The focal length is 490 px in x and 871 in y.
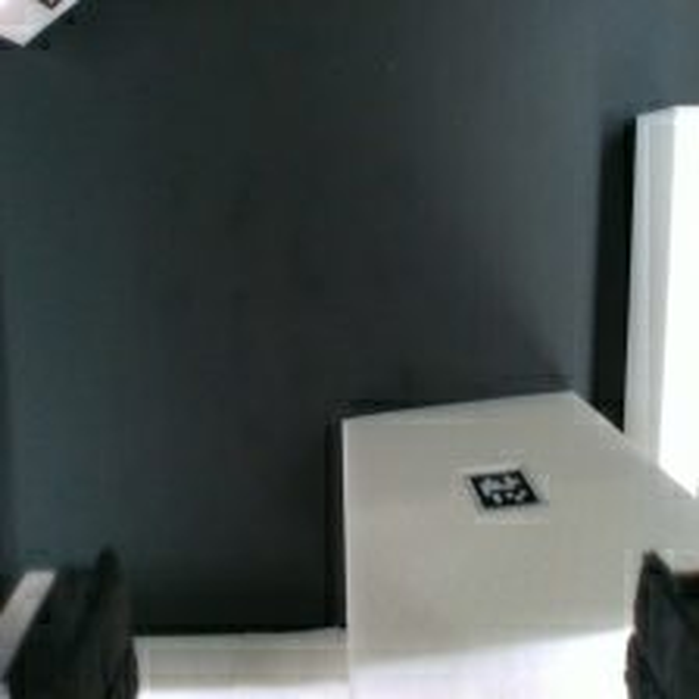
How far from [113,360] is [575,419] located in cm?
22.6

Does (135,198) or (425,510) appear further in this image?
(135,198)

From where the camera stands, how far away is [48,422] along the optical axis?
251 millimetres

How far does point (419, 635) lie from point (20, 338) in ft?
0.729

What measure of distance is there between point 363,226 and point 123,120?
12.0 cm

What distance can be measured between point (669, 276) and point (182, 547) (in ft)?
0.816

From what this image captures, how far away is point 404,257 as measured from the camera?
0.821ft

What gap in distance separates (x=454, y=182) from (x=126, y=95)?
0.162 m

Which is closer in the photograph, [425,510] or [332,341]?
[425,510]

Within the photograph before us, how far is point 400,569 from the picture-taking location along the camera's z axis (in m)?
0.154

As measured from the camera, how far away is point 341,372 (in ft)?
0.834

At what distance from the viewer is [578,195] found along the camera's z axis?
25.0cm

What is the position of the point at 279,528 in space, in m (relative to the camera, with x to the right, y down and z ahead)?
(-0.040, 0.055, 0.261)

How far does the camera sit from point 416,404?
0.257 m

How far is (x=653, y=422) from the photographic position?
0.237 metres

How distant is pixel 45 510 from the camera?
0.838 feet

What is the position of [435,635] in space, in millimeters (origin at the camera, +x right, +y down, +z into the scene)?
(22, 44, 132)

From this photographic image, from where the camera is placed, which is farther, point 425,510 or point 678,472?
point 678,472

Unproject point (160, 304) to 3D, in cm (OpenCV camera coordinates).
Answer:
(-9.7, -1.1, 24.8)

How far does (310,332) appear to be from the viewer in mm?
252

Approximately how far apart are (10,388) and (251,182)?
5.32 inches
